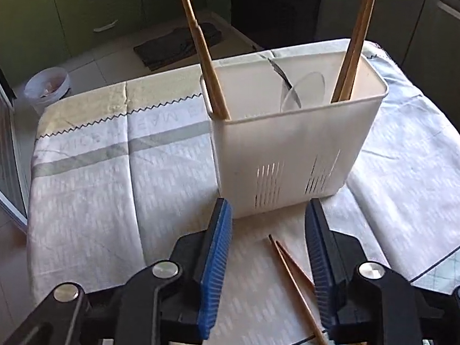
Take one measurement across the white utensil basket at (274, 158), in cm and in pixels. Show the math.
Real size ≈ 13.5 cm
Edge pixels: (212, 144), (375, 117)
Size in the image = √((375 - 212)² + (144 - 117)²) = 165 px
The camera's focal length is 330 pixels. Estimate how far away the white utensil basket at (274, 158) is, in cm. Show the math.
Distance from the camera = focal length · real size / size in the image = 330 · 13.5 / 165 = 27.0 cm
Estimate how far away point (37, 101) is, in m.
1.182
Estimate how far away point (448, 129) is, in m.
0.448
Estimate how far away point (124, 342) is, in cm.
5.3
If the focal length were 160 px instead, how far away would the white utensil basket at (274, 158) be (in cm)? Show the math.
Distance from the camera = focal length · real size / size in the image = 160 · 13.5 / 165 = 13.1 cm
